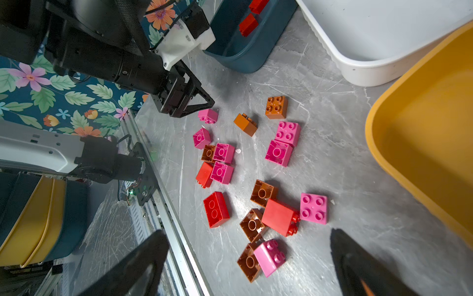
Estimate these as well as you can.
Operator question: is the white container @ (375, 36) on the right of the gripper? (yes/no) yes
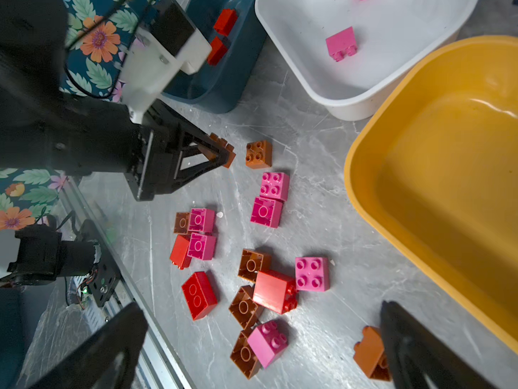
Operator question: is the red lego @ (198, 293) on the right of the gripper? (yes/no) no
